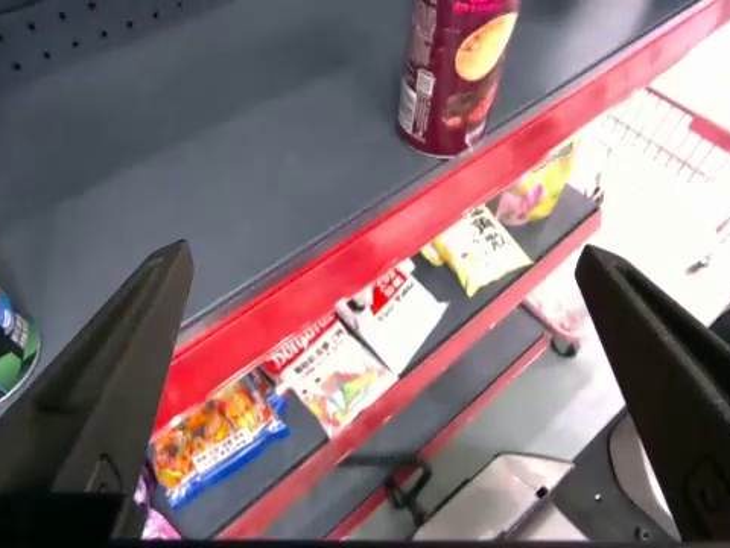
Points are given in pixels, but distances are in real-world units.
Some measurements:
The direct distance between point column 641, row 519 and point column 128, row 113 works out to forty-nine centimetres.
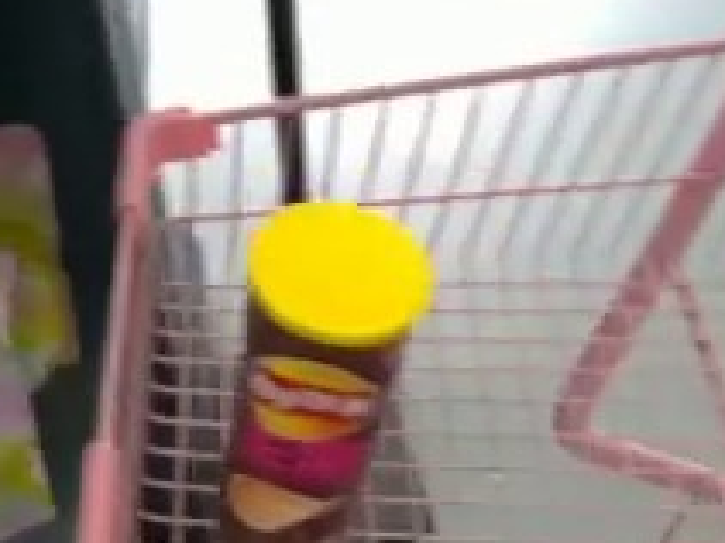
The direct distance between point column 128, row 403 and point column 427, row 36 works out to one hundred sixty-two centimetres.
